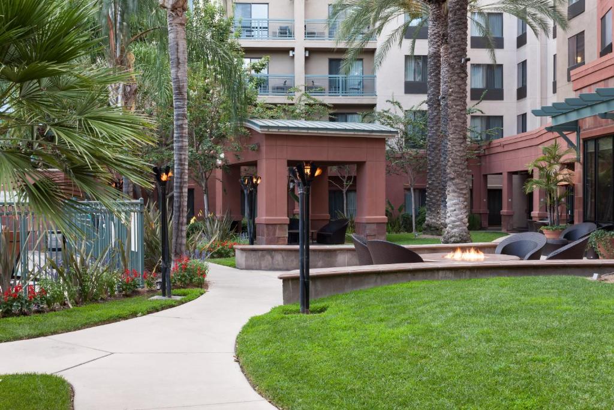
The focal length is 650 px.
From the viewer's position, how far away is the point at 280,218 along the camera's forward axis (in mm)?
20641

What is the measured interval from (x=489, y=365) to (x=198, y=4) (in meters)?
22.0

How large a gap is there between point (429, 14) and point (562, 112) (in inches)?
476

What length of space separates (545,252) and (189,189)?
23333mm

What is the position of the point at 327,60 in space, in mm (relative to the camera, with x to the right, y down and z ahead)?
(1286, -8947, 40219)

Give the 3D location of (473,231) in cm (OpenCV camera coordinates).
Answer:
(833, 132, 3228)

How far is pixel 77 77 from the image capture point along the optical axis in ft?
19.9

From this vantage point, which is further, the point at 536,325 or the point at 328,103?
the point at 328,103

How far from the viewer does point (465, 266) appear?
11430 mm

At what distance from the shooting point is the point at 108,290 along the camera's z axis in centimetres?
1167

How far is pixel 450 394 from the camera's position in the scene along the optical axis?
5.66 meters

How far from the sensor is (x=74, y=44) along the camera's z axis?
615cm

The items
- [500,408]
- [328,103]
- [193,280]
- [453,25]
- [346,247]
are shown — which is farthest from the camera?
[328,103]

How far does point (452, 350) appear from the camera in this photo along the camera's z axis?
6543 millimetres

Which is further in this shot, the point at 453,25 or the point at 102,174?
the point at 453,25

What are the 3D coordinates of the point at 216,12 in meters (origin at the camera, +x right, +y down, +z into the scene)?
(-3.56, -7.59, 25.52)

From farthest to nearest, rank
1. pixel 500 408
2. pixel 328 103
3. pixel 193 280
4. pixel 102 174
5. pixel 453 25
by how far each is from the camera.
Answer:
pixel 328 103 → pixel 453 25 → pixel 193 280 → pixel 102 174 → pixel 500 408

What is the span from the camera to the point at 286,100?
119ft

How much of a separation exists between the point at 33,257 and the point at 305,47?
101 ft

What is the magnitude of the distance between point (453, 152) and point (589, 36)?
1050 cm

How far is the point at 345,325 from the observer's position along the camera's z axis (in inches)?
322

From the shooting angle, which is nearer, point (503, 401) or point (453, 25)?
point (503, 401)

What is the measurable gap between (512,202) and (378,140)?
1732 cm
